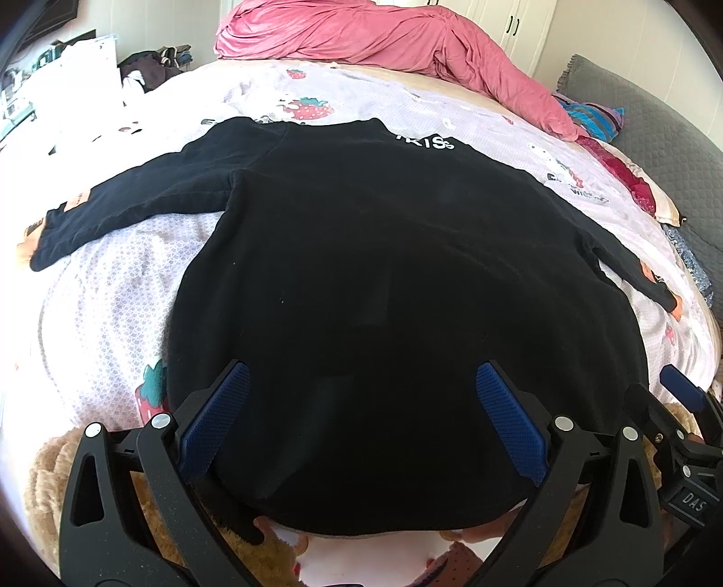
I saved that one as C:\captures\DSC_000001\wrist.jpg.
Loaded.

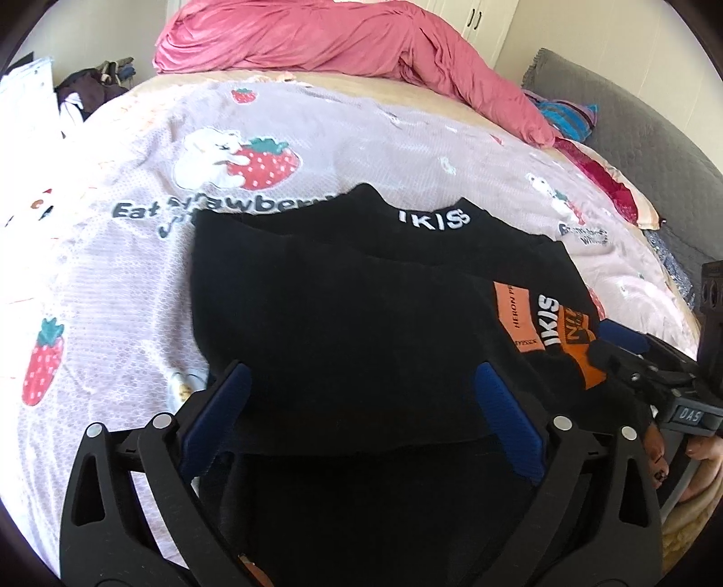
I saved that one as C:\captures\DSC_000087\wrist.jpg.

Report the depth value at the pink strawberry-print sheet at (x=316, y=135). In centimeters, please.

About 34.3cm.

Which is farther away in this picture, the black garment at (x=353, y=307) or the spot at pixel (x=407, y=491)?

the black garment at (x=353, y=307)

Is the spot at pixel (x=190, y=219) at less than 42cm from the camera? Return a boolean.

True

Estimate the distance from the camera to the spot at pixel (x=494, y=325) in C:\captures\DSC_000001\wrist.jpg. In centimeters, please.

The spot at pixel (x=494, y=325) in C:\captures\DSC_000001\wrist.jpg sits about 16.9cm away.

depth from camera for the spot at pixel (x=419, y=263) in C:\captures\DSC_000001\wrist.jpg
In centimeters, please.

Approximately 18.7cm.

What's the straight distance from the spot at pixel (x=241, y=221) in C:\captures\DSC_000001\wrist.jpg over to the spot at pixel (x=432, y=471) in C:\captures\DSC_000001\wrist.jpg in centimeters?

The distance is about 19.2cm.

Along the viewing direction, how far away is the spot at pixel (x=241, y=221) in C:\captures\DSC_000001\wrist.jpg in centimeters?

It's roughly 17.5cm from the lens.

